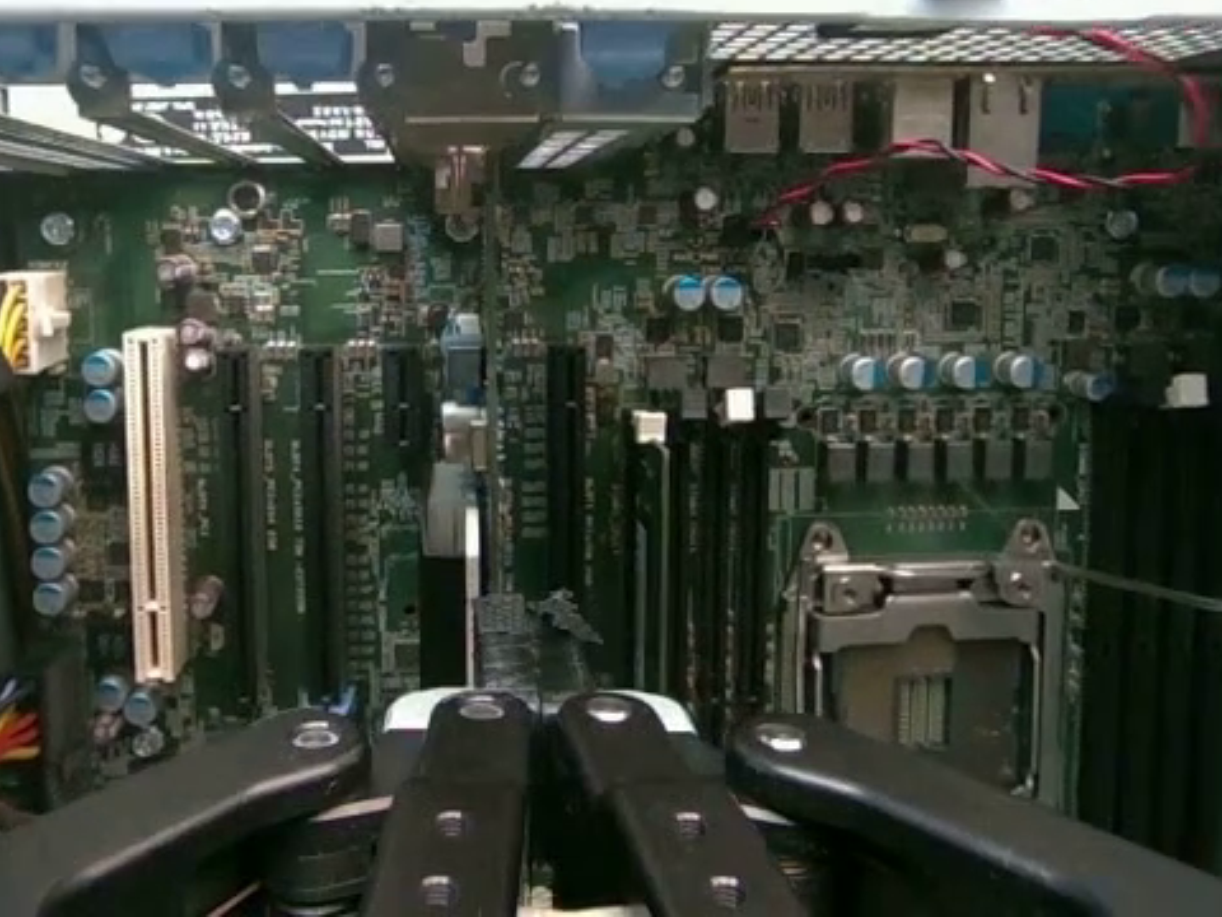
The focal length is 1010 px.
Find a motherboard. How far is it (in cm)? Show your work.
Location: (744, 388)
Endpoints: (31, 440), (1085, 440)
Apparent size = 1085 - 31 = 1054 px
Physical size ~ 27.2 cm
Distance from the camera = focal length * physical size / apparent size = 1010 * 27.2 / 1054 = 26.1 cm
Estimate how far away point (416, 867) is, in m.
0.077
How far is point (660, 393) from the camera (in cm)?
25.5
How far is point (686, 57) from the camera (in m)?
0.141
